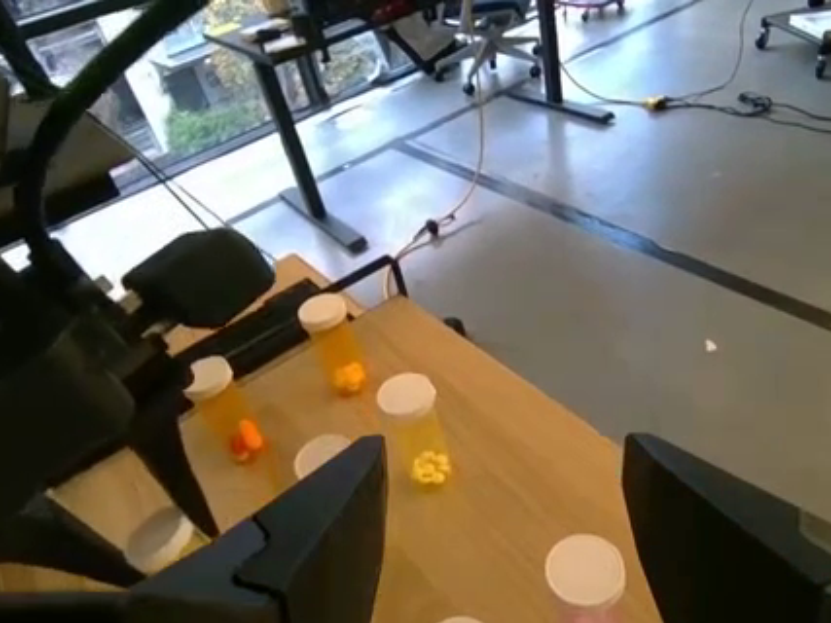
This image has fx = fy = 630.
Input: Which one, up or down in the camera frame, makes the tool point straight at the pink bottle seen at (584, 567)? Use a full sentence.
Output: In my own camera frame, to point at the pink bottle seen at (584, 567) I have to go down.
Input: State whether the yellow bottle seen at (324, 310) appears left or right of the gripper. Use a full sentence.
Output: Horizontally, the yellow bottle seen at (324, 310) is offset from the gripper to the left.
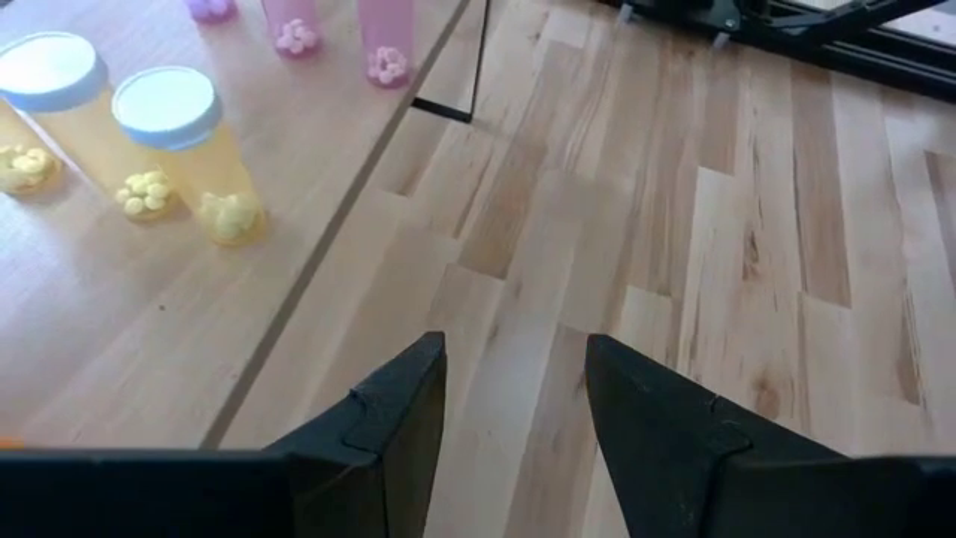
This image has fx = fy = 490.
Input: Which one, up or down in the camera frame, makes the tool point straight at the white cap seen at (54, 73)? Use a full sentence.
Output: In my own camera frame, to point at the white cap seen at (54, 73) I have to go up.
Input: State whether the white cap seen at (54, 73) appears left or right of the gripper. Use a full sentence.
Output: Horizontally, the white cap seen at (54, 73) is offset from the gripper to the left.
